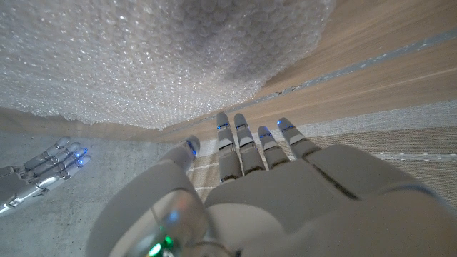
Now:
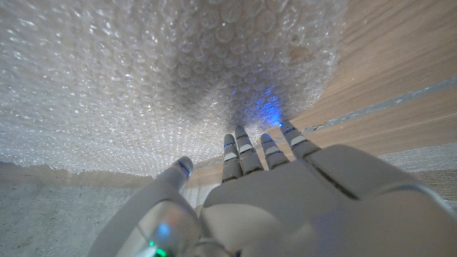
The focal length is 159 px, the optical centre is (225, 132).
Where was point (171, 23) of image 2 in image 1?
out of view
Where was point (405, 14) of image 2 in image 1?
out of view
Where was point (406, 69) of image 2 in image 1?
[360, 39]
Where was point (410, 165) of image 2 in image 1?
[381, 124]
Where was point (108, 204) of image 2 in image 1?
[117, 154]
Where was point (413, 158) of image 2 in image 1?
[385, 118]
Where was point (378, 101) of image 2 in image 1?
[344, 66]
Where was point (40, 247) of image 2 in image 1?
[65, 186]
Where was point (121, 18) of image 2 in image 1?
out of view
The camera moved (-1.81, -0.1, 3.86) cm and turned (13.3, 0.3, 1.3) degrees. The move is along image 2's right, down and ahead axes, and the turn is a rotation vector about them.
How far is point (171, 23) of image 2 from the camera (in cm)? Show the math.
Match in image 1: out of view, so can't triangulate
Estimated depth: about 7.5 cm
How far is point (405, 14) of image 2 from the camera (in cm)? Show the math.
Match in image 1: out of view, so can't triangulate
Estimated depth: about 8.7 cm
